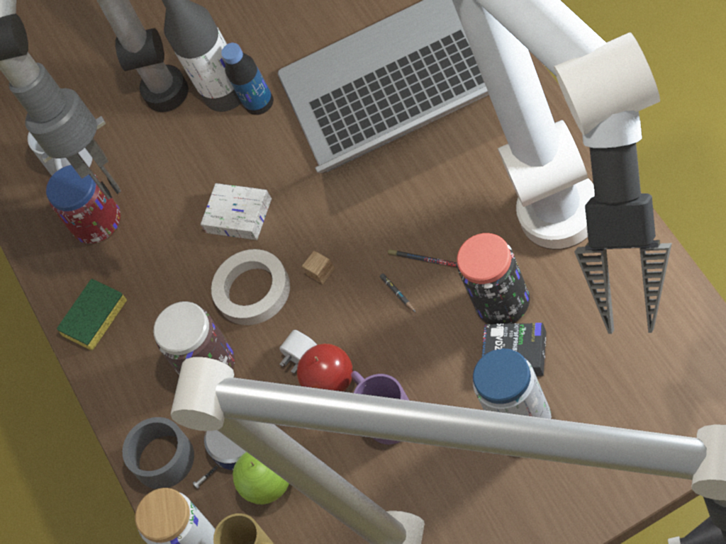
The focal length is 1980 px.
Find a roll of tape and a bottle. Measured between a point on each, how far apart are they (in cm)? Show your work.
Roll of tape: at (146, 436), depth: about 287.6 cm
Bottle: at (247, 80), depth: about 304.8 cm
Gap in the image plane: about 55.2 cm
Depth gap = 304.8 - 287.6 = 17.2 cm
Straight-line distance = sqrt(gap in the image plane^2 + depth gap^2) = sqrt(55.2^2 + 17.2^2) = 57.8 cm
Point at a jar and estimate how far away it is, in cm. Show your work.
Location: (171, 519)
Edge pixels: (135, 516), (203, 516)
Span in pixels = 203 - 135 = 68 px
Real span: about 9.2 cm
Depth = focal length * real span / span in pixels = 1980 * 9.2 / 68 = 267.9 cm
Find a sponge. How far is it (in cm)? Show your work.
Location: (91, 314)
Edge pixels: (73, 340), (110, 287)
Span in pixels = sqrt((110 - 73)^2 + (340 - 287)^2) = 65 px
Real span: about 10.0 cm
Depth = focal length * real span / span in pixels = 1980 * 10.0 / 65 = 304.6 cm
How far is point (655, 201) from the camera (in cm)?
364.5
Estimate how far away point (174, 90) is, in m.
3.150
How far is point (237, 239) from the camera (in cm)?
302.4
